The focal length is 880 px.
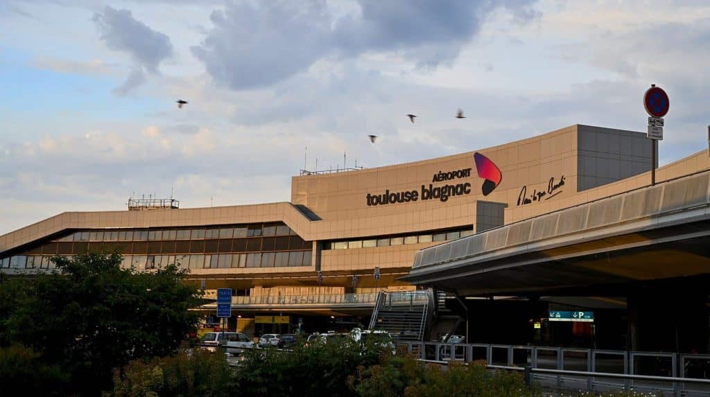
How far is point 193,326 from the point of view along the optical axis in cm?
2525

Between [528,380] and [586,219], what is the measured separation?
33.0ft

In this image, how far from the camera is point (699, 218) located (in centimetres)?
1988

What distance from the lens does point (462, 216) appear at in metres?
75.6

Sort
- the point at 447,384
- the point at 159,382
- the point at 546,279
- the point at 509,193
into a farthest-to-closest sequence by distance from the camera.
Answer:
the point at 509,193, the point at 546,279, the point at 159,382, the point at 447,384

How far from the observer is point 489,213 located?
74250 millimetres

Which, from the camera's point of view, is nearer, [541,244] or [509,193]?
[541,244]

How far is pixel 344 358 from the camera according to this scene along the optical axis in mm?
18844

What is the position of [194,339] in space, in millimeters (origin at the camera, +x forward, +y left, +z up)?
(25516, 4659, -4086)

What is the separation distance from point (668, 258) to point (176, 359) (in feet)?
46.0

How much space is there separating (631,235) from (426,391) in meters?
9.65

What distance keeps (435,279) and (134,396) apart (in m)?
23.9

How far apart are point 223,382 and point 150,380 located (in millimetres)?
1592

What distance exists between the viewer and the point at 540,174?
72.9 metres

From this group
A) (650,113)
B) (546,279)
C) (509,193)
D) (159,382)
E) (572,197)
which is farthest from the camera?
(509,193)

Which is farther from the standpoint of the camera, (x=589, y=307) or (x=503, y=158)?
(x=503, y=158)

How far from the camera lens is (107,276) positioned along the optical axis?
80.1 ft

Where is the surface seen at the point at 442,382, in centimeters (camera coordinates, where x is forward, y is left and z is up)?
(1584, -157, -332)

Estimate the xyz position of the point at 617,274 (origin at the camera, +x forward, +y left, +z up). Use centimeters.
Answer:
(3052, -911, -262)

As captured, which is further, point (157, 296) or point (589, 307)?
point (589, 307)

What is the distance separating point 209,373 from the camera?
20266 millimetres

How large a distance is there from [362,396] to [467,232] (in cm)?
5958

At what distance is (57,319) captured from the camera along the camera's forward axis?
23297 millimetres
